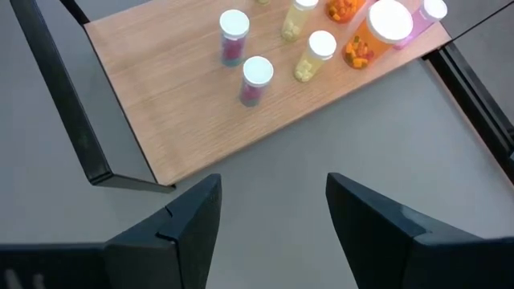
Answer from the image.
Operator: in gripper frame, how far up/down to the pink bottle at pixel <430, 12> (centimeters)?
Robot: It's 9.0 cm up in the gripper's frame.
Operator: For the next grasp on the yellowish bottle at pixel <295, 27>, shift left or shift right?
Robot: Right, judging by the image.
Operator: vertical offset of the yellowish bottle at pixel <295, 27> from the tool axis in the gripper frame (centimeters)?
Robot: It's 7.5 cm up in the gripper's frame.
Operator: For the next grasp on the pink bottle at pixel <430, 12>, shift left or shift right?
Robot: Right, judging by the image.
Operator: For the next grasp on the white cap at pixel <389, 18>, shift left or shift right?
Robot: Right, judging by the image.
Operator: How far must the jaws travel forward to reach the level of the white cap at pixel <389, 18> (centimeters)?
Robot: About 18.6 cm.
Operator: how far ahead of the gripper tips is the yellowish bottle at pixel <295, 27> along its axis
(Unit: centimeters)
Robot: 21.3 cm more.
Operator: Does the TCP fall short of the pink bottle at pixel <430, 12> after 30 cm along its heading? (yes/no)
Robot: No.
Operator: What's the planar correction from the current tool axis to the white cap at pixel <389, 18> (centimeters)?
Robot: Move the gripper 12.3 cm right and 8.2 cm up.
